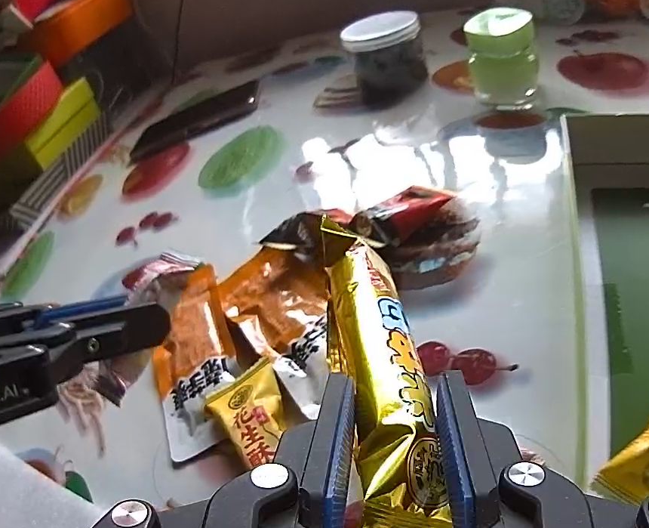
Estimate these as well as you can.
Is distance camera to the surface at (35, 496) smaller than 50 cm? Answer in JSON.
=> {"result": true}
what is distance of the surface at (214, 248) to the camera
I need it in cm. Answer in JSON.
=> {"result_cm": 31.7}
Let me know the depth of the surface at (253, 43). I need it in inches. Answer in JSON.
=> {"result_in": 26.2}
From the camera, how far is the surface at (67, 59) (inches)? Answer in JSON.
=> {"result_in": 22.9}
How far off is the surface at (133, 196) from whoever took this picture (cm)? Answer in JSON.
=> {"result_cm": 43.3}
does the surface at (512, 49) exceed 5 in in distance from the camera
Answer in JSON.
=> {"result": true}
